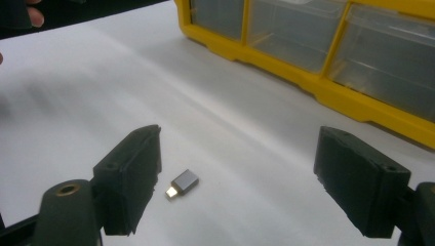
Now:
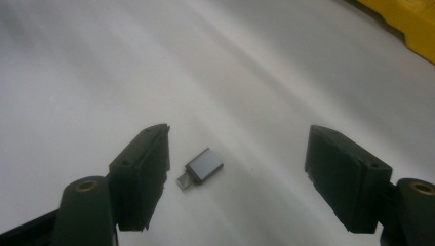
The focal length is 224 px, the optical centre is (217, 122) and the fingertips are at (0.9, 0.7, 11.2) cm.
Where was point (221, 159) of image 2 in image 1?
[197, 176]
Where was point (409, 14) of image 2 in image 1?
[312, 83]
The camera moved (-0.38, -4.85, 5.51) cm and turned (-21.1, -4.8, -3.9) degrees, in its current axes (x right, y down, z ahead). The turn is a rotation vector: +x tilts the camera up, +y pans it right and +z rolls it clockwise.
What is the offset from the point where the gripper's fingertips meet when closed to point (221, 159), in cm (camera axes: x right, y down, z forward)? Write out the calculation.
In image 1: (197, 176)
Lens distortion: small
Corrected for the turn = (197, 176) rotated by (21.1, 4.8, 3.9) degrees = (215, 91)
Shift in y = 91 - 159 = -68 px
Pixels from centre = 91 - 122 = -31 px
Depth = (focal length * move down - pixels from centre * move ahead) / shift = (224 * (-4.85) - (-31) * 5.51) / (-68) = (-1086.4 - (-170.81)) / (-68) = -915.59 / (-68) = 13.5 cm
Right of the camera = (x - centre x) * depth / focal length = (221 - 217) * 13.5 / 224 = 0.2 cm
Down from the camera = (y - centre y) * depth / focal length = (159 - 122) * 13.5 / 224 = 2.2 cm
From the fingertips = (right, down, depth) - fingertips = (0.2, 2.2, 13.5) - (0.9, 0.7, 11.2) = (-0.7, 1.5, 2.3) cm
Would the fingertips close on that exact spot? no
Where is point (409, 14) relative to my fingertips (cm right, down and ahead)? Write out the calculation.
In image 1: (312, 83)
Lens distortion: small
Corrected for the turn = (312, 83) rotated by (21.1, 4.8, 3.9) degrees = (357, -7)
Shift in x = 357 - 409 = -52 px
Pixels from centre = 357 - 217 = 140 px
Depth = (focal length * move right - pixels from centre * move ahead) / shift = (224 * (-0.38) - 140 * 5.51) / (-52) = (-85.12 - 771.4) / (-52) = -856.52 / (-52) = 16.5 cm
Right of the camera: about 14.3 cm
Down from the camera: about -8.0 cm
From the fingertips = (right, down, depth) - fingertips = (14.3, -8.0, 16.5) - (0.9, 0.7, 11.2) = (13.4, -8.7, 5.3) cm
Would the fingertips close on that exact spot? no
